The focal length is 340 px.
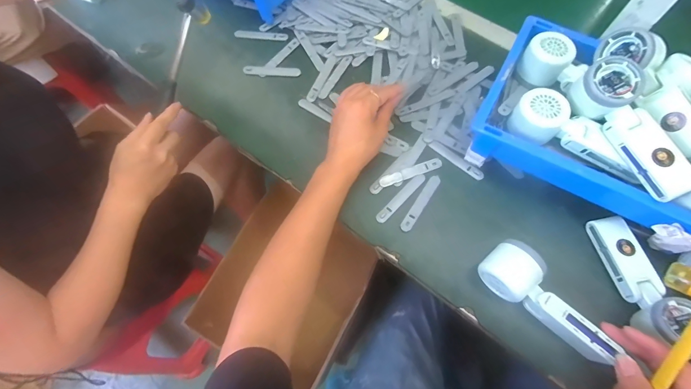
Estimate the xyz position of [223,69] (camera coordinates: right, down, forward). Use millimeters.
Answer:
(-201, -206, 552)

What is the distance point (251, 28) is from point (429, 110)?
1.122 ft

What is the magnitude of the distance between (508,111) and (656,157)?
0.156 m

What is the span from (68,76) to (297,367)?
3.700 feet

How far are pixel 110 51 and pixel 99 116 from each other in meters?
0.556

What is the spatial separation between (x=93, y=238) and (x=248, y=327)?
23.4 centimetres

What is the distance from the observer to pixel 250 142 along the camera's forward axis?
1.643ft

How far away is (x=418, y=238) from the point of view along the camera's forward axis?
0.444 m

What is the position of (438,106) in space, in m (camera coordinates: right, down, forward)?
(0.141, -0.135, 0.512)

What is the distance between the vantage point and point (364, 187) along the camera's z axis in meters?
0.468

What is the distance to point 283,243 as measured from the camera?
0.391 meters

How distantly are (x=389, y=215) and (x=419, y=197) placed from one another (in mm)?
49

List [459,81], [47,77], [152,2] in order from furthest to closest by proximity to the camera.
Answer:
[47,77], [152,2], [459,81]

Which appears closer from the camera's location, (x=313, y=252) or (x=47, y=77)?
(x=313, y=252)

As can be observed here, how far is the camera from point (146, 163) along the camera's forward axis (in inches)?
16.28

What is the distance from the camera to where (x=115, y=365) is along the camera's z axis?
26.04 inches

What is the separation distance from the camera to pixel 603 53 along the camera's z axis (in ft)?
1.350

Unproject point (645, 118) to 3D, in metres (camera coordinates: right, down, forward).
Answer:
(0.331, -0.084, 0.370)

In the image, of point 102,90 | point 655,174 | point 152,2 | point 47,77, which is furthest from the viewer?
point 102,90

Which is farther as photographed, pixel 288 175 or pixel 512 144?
pixel 288 175

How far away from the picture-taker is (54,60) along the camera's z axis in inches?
39.65

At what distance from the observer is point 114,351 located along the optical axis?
661 millimetres

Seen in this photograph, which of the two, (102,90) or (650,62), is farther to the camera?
(102,90)
